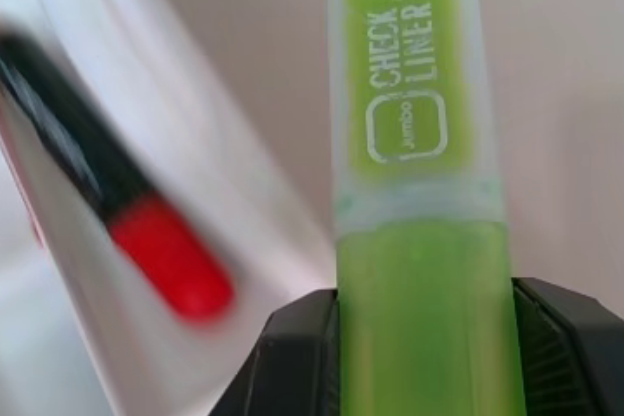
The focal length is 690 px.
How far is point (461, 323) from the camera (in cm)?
8.8
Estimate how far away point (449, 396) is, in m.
0.086
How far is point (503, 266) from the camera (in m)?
0.092
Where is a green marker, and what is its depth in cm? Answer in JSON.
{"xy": [432, 380], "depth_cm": 8.6}
